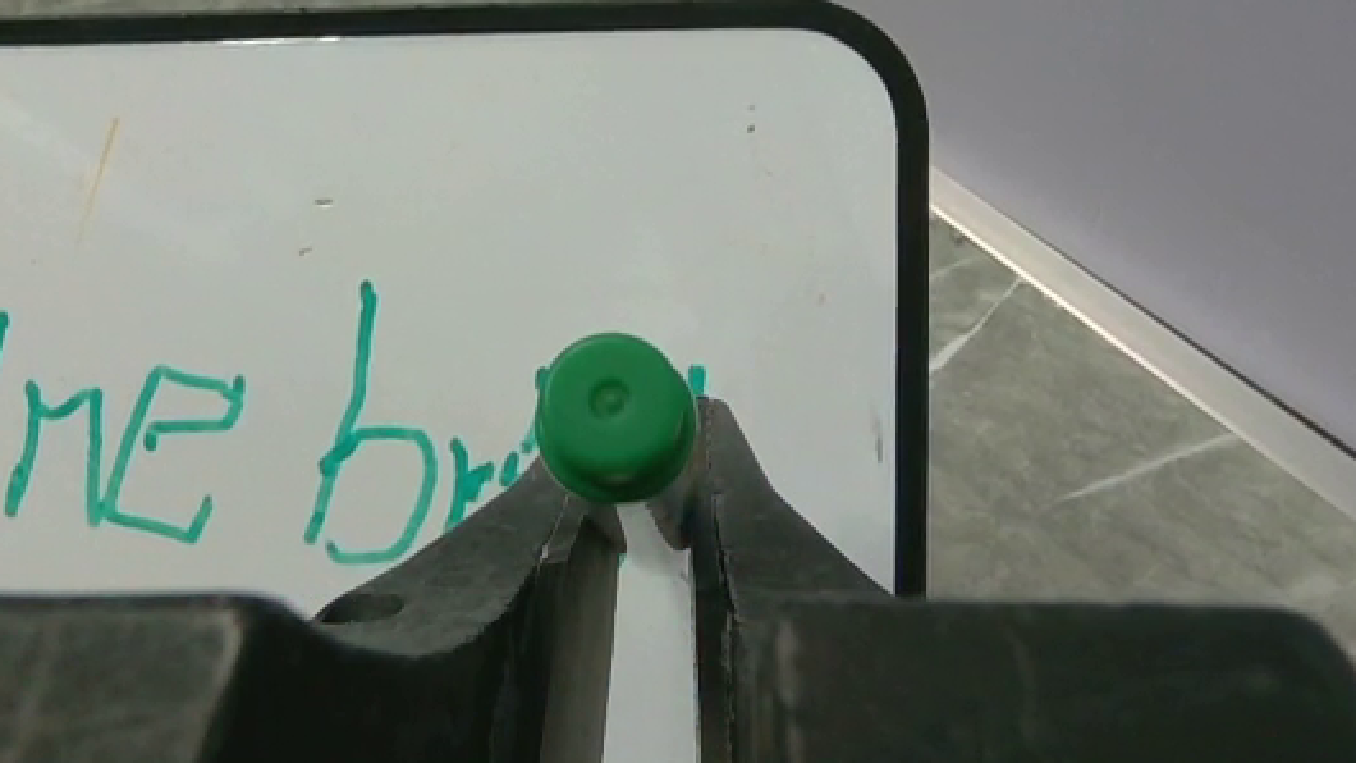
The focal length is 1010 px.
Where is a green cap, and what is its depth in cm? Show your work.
Location: (612, 403)
Endpoints: (615, 334), (615, 500)
Size in the image = 500 − 334 = 166 px
True size ≈ 1.5 cm
Depth = focal length × true size ÷ size in the image = 1010 × 1.5 ÷ 166 = 9.1 cm
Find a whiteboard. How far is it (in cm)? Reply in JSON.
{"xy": [221, 288], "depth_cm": 19.6}
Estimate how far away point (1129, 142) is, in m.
0.365
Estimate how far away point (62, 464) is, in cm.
19.9
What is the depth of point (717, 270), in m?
0.186
